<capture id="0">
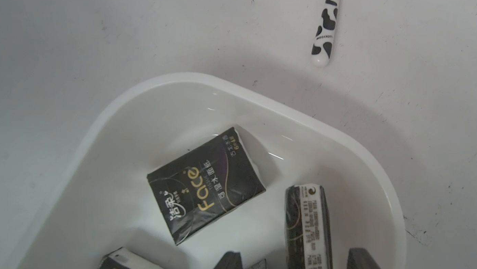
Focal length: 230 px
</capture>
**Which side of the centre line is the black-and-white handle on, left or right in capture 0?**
Right

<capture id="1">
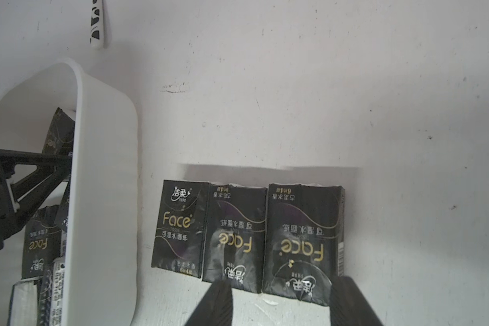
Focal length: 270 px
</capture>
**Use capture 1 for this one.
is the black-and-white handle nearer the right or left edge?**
Left

